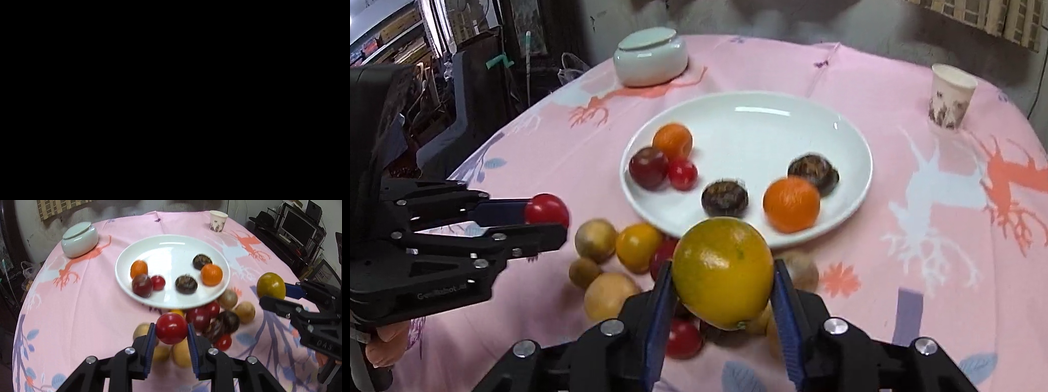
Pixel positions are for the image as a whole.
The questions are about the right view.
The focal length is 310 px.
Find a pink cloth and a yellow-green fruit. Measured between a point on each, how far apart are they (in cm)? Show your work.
Pink cloth: pixel (955, 315), depth: about 18.2 cm
Yellow-green fruit: pixel (722, 271), depth: about 10.0 cm
Gap across the image: about 19.9 cm
Depth gap = 18.2 - 10.0 = 8.2 cm
Distance = sqrt(gap across the image^2 + depth gap^2) = sqrt(19.9^2 + 8.2^2) = 21.5 cm
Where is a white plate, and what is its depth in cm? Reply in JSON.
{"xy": [850, 144], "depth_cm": 31.6}
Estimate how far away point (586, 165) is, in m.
0.359
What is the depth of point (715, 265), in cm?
10.1
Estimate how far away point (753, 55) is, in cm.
56.2
